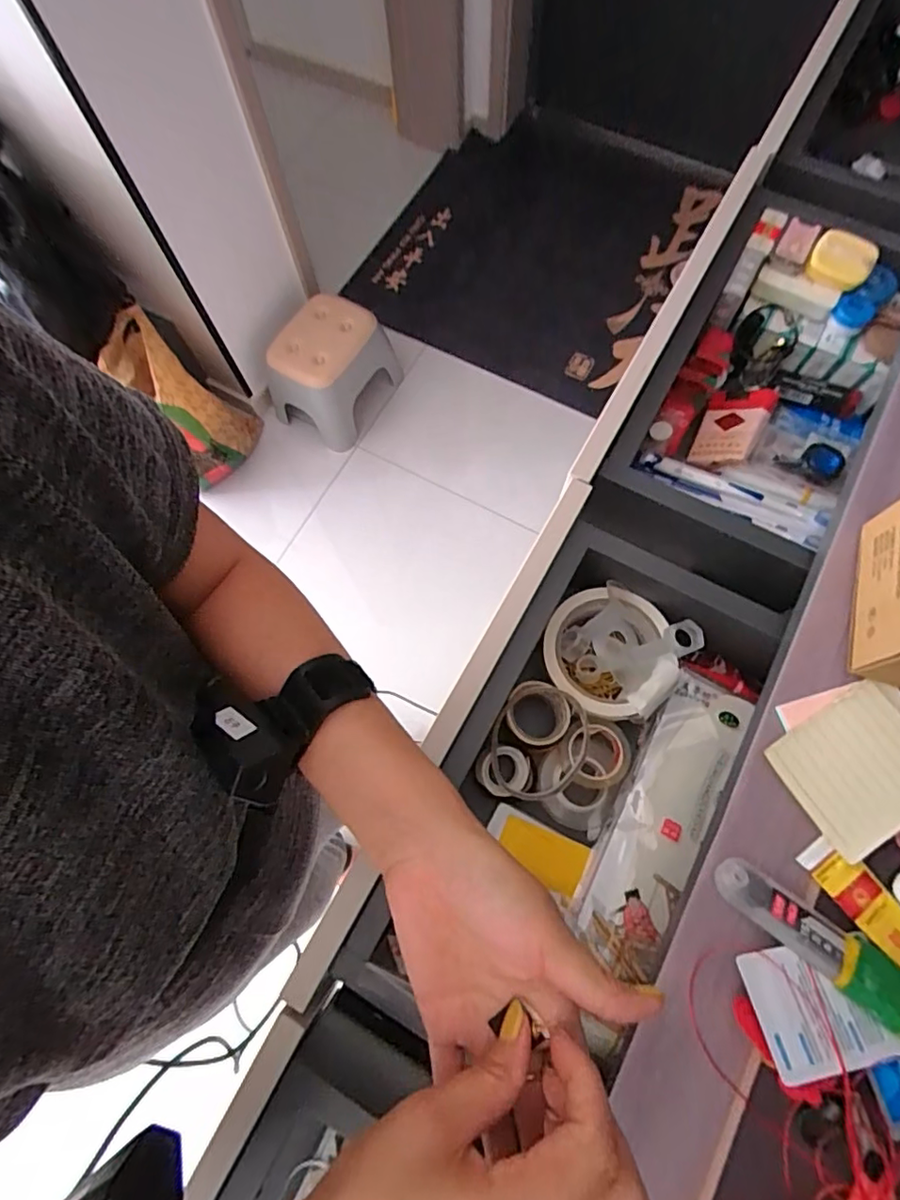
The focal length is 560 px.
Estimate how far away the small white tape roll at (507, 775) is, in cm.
45.0
